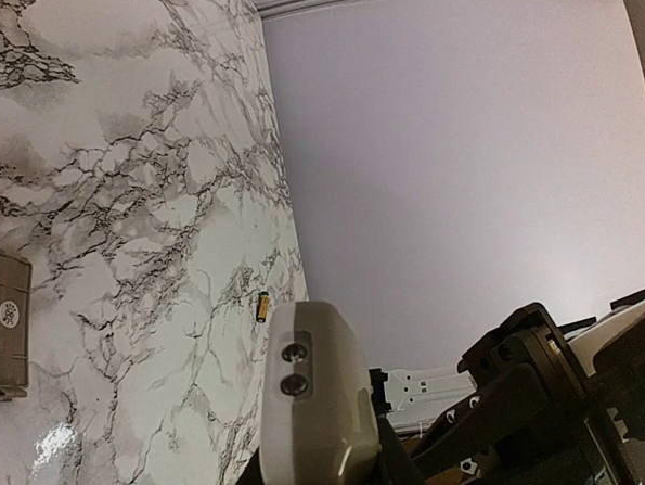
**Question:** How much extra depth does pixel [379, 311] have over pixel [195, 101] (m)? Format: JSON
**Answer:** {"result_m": 0.437}

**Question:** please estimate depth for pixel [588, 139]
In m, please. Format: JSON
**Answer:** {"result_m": 0.666}

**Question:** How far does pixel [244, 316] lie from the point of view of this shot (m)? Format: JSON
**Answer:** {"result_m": 0.385}

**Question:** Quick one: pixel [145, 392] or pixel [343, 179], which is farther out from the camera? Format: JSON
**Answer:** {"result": "pixel [343, 179]"}

